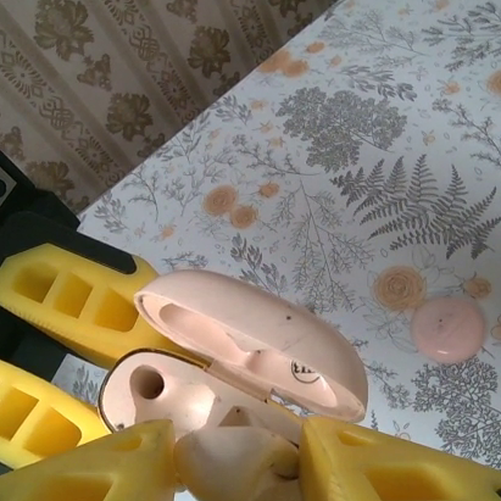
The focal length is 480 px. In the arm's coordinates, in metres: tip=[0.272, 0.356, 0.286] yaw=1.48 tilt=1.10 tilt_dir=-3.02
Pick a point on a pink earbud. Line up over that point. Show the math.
Pink earbud: pixel (232, 466)
Where the gripper would land: (241, 439)
Error right in the image ≈ 0.003 m
Error up in the image ≈ -0.008 m
Image right, in the arm's axes = (cos(yaw), sin(yaw)) = (cos(1.48), sin(1.48)) = (0.091, 0.996)
Image up, in the arm's axes = (-sin(yaw), cos(yaw)) = (-0.996, 0.091)
Move = error right * image right + error up * image up = 0.003 * (0.091, 0.996) + (-0.008) * (-0.996, 0.091) = (0.008, 0.002) m
Goal = tip + move = (0.272, 0.356) + (0.008, 0.002) = (0.280, 0.358) m
Distance to move = sqrt(0.008^2 + 0.002^2) = 0.008 m
Lined up to begin with (within 0.02 m)? 0.008 < 0.02, so yes
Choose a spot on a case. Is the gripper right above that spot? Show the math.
Case: pixel (152, 393)
Where the gripper would land: (241, 439)
Error right in the image ≈ -0.022 m
Error up in the image ≈ 0.013 m
Image right, in the arm's axes = (cos(yaw), sin(yaw)) = (cos(1.48), sin(1.48)) = (0.091, 0.996)
Image up, in the arm's axes = (-sin(yaw), cos(yaw)) = (-0.996, 0.091)
Move = error right * image right + error up * image up = -0.022 * (0.091, 0.996) + 0.013 * (-0.996, 0.091) = (-0.015, -0.021) m
Goal = tip + move = (0.272, 0.356) + (-0.015, -0.021) = (0.257, 0.335) m
Distance to move = sqrt((-0.015)^2 + (-0.021)^2) = 0.026 m
Lined up (within 0.02 m)? 0.026 >= 0.02, so no
